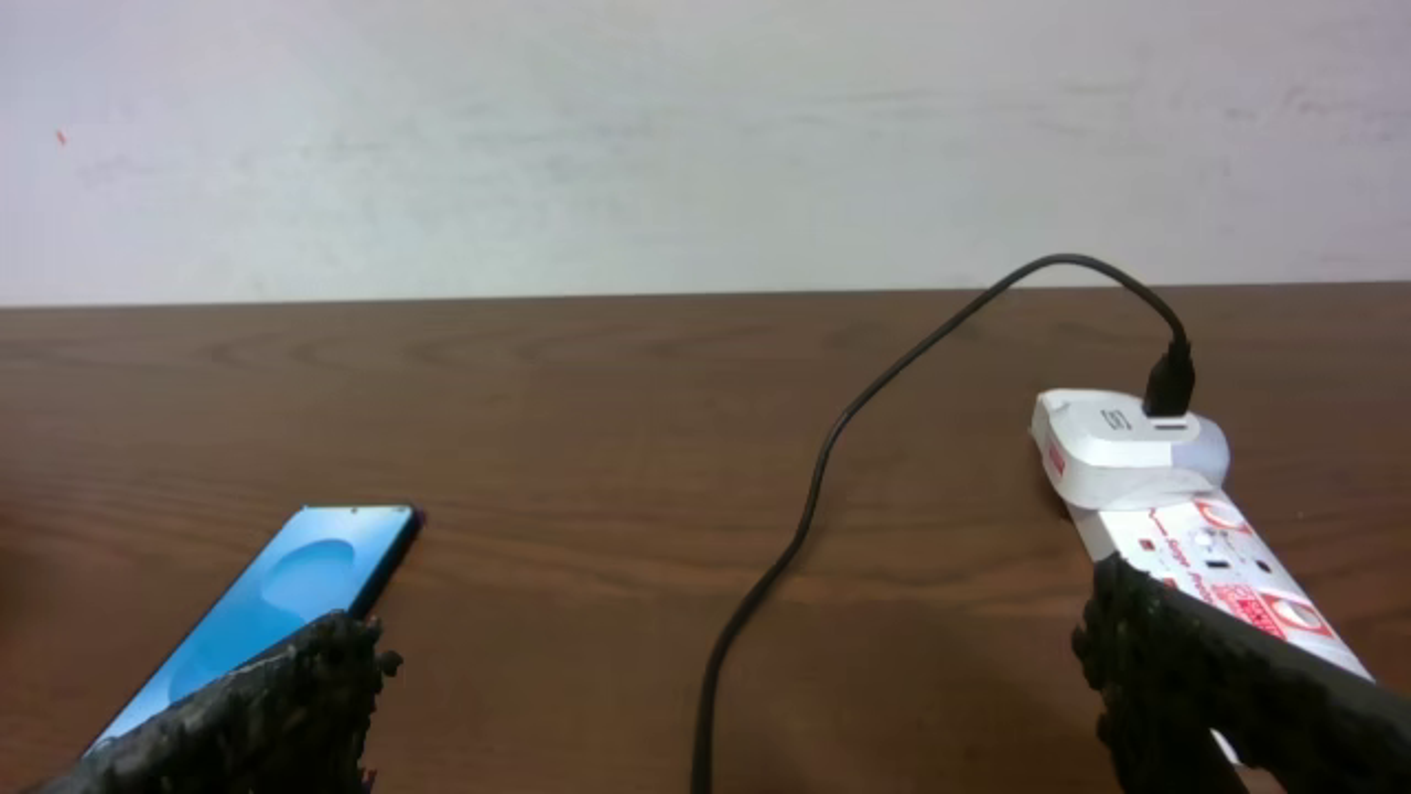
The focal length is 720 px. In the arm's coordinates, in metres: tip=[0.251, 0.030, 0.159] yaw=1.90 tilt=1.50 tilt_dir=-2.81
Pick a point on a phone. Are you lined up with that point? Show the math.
Phone: at (320, 570)
Where the gripper would land, going straight down: below the image
Error right in the image ≈ -0.194 m
Error up in the image ≈ 0.194 m
Image right, in the arm's axes = (cos(yaw), sin(yaw)) = (cos(1.90), sin(1.90)) = (-0.323, 0.946)
Image up, in the arm's axes = (-sin(yaw), cos(yaw)) = (-0.946, -0.323)
Move = error right × image right + error up × image up = -0.194 × (-0.323, 0.946) + 0.194 × (-0.946, -0.323) = (-0.121, -0.246) m
Target = tip + move = (0.251, 0.030) + (-0.121, -0.246) = (0.130, -0.216) m
Distance to move = √((-0.121)² + (-0.246)²) = 0.274 m
Lined up (within 0.02 m)? 0.274 ≥ 0.02, so no
